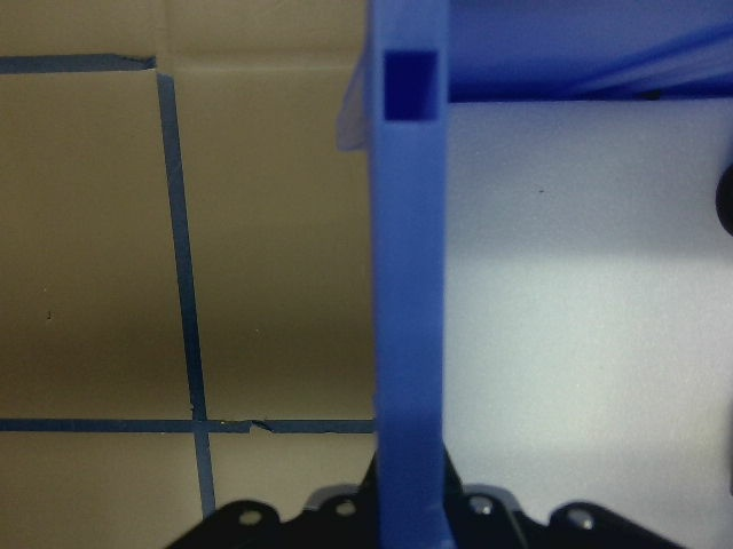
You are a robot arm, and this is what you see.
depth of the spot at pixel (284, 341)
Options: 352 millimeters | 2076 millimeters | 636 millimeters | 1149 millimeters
352 millimeters
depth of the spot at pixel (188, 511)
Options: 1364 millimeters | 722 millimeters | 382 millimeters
382 millimeters
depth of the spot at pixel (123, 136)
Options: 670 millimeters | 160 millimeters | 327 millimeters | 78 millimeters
327 millimeters
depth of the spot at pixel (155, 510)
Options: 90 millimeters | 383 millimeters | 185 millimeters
383 millimeters
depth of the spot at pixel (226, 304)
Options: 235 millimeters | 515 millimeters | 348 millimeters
348 millimeters
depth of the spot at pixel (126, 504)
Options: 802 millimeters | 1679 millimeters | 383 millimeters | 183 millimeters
383 millimeters
